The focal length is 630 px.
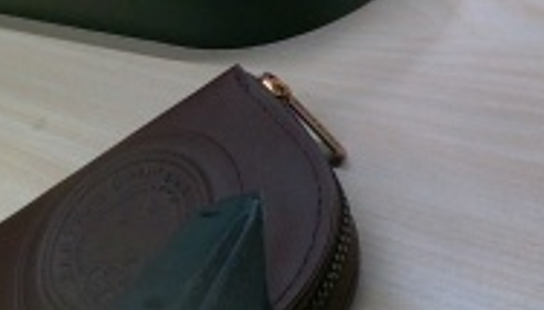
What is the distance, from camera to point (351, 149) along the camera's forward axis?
0.652 ft

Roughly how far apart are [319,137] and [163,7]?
0.282 ft

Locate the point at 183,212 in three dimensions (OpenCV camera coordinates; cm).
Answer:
(-2.1, 1.5, 16.4)

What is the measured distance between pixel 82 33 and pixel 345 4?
0.410ft

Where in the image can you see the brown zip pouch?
(134,253)

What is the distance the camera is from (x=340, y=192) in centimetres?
15.2

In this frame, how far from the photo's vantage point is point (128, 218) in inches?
6.72

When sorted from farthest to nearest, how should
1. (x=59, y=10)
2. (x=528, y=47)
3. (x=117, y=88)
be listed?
1. (x=59, y=10)
2. (x=117, y=88)
3. (x=528, y=47)

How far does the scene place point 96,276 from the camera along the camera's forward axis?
16.3 centimetres

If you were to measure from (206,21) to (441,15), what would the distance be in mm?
86

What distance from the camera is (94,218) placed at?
0.18 meters

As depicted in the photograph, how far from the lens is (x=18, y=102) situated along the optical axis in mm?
283

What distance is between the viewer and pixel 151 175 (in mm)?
177

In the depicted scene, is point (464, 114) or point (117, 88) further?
point (117, 88)

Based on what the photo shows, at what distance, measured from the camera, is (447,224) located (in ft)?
0.55

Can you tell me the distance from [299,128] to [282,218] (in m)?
0.03

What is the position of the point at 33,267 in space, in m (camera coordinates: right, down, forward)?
(-0.060, 0.029, 0.175)

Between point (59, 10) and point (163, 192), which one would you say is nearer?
point (163, 192)
